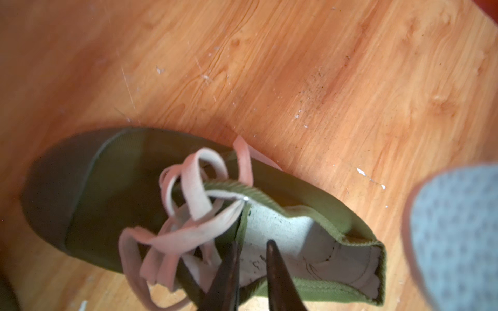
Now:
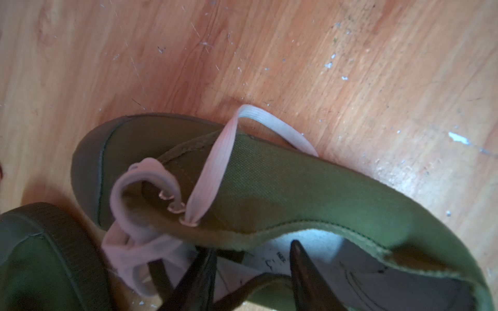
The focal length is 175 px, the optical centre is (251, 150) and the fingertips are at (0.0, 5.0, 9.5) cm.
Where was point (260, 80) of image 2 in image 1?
[250, 117]
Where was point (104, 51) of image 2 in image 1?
[85, 51]
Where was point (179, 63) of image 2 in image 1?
[178, 87]
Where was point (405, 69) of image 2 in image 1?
[337, 128]
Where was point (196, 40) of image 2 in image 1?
[198, 72]
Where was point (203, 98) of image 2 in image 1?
[198, 121]
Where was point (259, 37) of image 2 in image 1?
[251, 85]
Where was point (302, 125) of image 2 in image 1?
[278, 154]
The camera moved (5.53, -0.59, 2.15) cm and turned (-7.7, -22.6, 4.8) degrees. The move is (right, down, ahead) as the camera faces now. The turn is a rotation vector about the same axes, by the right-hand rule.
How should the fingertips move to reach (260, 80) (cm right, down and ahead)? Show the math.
In image 1: (250, 117)
Lens distortion: small
With the camera's turn undone = (250, 117) rotated by (7.7, 22.6, -4.8) degrees = (320, 85)
Parallax in x = 320 - 260 = 60 px
Pixels from centre = 320 - 251 = 69 px
Depth = (focal length · move right - pixels from centre · move ahead) / parallax = (175 · 5.53 - 69 · 2.15) / 60 = (967.75 - 148.35) / 60 = 819.4 / 60 = 13.7 cm
Right of the camera ≈ 0.7 cm
Down from the camera ≈ -5.1 cm
Offset = (right, down, depth) - fingertips = (0.7, -5.1, 13.7) - (0.0, 5.0, 9.5) = (0.7, -10.1, 4.2) cm
Between the fingers? no
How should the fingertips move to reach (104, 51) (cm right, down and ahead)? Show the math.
In image 1: (85, 51)
Lens distortion: small
With the camera's turn undone = (85, 51) rotated by (7.7, 22.6, -4.8) degrees = (171, 56)
Parallax in x = 171 - 104 = 67 px
Pixels from centre = 171 - 251 = -80 px
Depth = (focal length · move right - pixels from centre · move ahead) / parallax = (175 · 5.53 - (-80) · 2.15) / 67 = (967.75 - (-172)) / 67 = 1139.75 / 67 = 17.0 cm
Right of the camera ≈ -14.4 cm
Down from the camera ≈ -9.1 cm
Offset = (right, down, depth) - fingertips = (-14.4, -9.1, 17.0) - (0.0, 5.0, 9.5) = (-14.4, -14.1, 7.5) cm
Between the fingers? no
